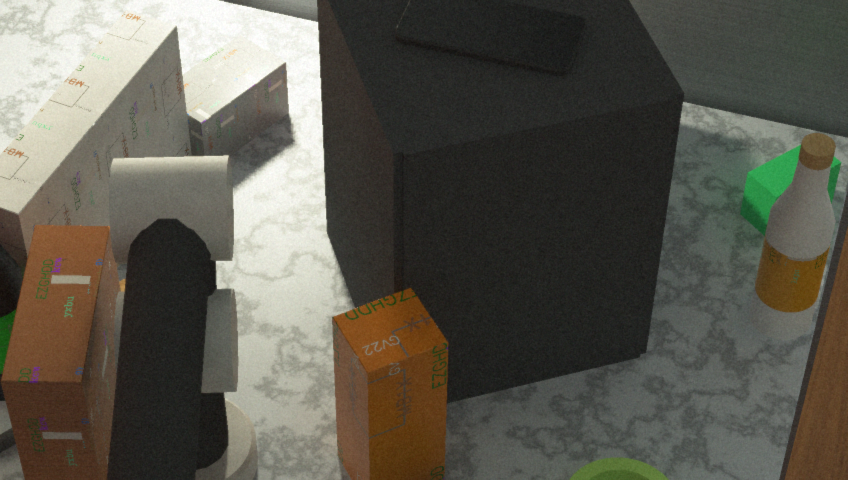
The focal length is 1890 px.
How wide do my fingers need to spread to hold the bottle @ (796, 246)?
6 cm
